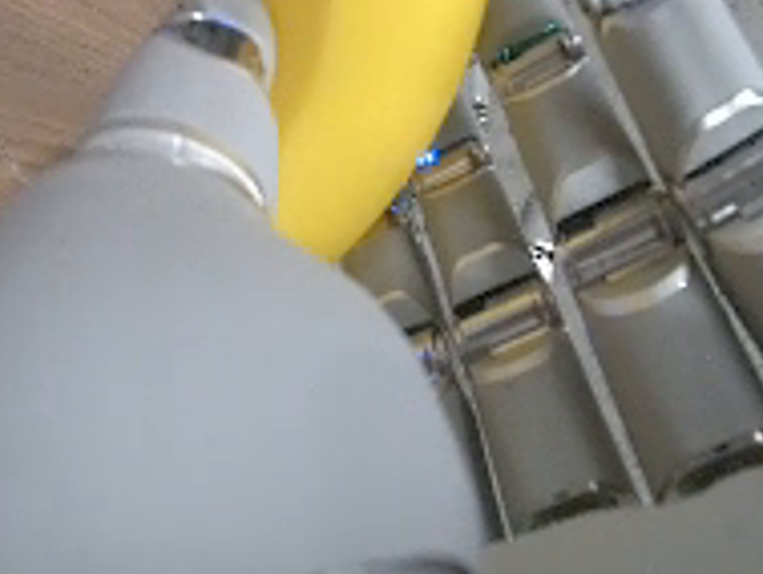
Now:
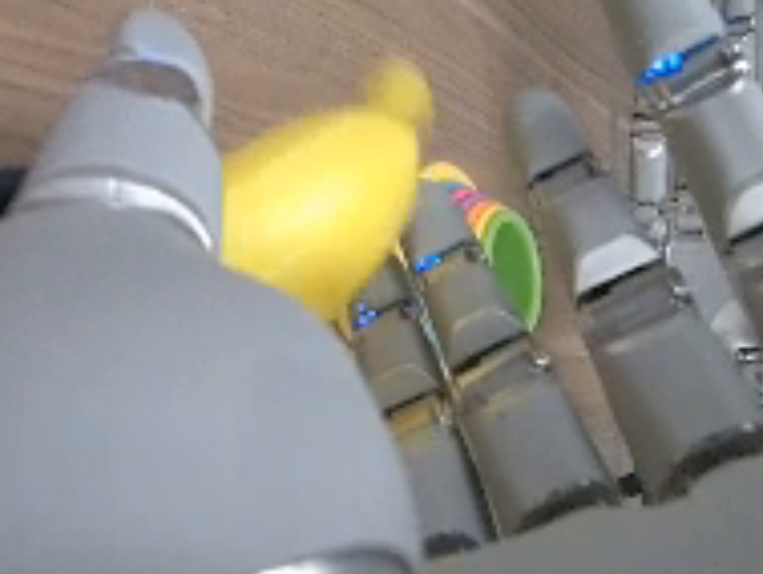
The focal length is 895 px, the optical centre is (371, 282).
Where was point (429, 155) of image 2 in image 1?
hidden
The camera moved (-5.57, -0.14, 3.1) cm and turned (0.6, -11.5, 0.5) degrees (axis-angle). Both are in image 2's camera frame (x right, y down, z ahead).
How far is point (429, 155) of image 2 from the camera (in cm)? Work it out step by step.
Match in image 1: hidden, so can't triangulate
Depth ≈ 46.7 cm
